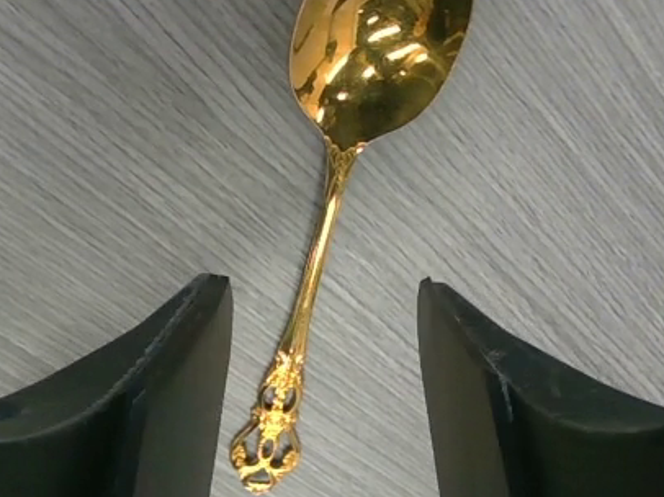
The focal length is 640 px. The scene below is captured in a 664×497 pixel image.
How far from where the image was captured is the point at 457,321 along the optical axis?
0.11m

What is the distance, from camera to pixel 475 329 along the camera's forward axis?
0.11m

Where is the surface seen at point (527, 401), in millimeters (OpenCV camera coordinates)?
(23, 18, 77)

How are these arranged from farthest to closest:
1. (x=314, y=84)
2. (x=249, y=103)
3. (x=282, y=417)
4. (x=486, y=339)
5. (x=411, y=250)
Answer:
(x=282, y=417) → (x=411, y=250) → (x=249, y=103) → (x=314, y=84) → (x=486, y=339)

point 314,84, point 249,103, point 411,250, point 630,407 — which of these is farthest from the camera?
point 411,250

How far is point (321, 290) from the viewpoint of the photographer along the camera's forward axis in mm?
206

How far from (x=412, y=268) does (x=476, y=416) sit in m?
0.12

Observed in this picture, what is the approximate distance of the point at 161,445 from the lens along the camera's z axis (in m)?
0.09

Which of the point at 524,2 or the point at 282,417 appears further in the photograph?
the point at 282,417

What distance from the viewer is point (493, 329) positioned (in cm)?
10.9

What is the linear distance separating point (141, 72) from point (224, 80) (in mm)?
22

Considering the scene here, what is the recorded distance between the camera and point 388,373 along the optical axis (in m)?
0.23

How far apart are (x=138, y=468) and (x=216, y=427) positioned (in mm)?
55

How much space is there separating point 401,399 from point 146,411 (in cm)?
16.2

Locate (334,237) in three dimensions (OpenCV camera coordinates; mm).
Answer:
(1, -3, 197)

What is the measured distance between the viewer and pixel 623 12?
0.556 ft

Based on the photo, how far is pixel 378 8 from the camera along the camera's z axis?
5.12 inches

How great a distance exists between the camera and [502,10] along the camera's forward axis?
16.7cm

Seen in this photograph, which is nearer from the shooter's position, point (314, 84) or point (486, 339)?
point (486, 339)

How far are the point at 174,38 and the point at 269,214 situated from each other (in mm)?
57

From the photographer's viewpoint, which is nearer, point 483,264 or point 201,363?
point 201,363

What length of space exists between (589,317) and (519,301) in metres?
0.03

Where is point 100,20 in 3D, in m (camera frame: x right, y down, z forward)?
(-0.059, -0.058, 0.159)
